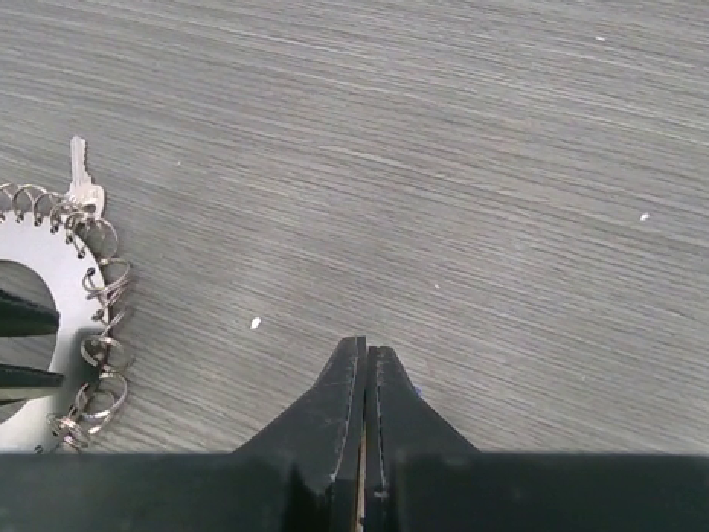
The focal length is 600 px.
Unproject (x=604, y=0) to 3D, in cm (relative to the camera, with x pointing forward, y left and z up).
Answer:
(28.1, -11.9, 12.6)

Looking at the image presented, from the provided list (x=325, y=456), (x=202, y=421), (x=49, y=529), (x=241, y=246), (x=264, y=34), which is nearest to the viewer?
(x=49, y=529)

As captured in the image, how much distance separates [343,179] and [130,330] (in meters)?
0.12

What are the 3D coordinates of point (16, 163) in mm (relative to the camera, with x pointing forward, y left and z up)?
(327, 182, 55)

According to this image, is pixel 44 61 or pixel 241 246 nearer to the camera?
pixel 241 246

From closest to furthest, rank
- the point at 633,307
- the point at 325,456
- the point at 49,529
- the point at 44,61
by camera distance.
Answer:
the point at 49,529, the point at 325,456, the point at 633,307, the point at 44,61

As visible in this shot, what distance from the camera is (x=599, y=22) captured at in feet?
0.91

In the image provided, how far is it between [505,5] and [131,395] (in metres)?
0.26

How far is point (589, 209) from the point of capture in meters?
0.25

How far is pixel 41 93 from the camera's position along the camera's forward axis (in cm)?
33.9

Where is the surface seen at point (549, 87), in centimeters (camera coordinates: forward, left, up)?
(27.3, -9.0, 8.2)

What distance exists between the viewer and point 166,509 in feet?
0.11

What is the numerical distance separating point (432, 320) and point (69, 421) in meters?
0.17

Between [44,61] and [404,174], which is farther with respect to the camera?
[44,61]

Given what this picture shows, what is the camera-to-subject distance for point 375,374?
118 mm

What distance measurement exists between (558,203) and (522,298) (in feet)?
0.15

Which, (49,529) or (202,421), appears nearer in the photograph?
(49,529)

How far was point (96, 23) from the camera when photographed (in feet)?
1.14

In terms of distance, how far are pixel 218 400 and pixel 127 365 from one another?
0.161ft

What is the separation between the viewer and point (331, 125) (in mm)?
292

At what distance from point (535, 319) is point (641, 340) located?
1.62 inches

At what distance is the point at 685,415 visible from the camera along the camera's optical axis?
0.712 feet

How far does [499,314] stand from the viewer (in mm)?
245
